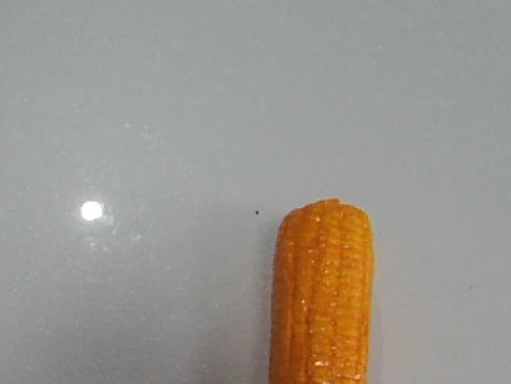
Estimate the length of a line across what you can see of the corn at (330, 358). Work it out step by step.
Physical size ≈ 3.8 cm
Edges: (270, 356), (367, 360)
Size in pixels = √((367 − 270)² + (360 − 356)²) = 97 px
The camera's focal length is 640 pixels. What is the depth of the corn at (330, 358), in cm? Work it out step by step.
Distance = focal length × physical size / size in pixels = 640 × 3.8 / 97 = 25.1 cm
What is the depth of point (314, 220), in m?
0.281
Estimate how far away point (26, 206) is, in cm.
33.8
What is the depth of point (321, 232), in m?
0.278
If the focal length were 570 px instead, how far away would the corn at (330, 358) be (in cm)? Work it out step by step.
Distance = focal length × physical size / size in pixels = 570 × 3.8 / 97 = 22.3 cm
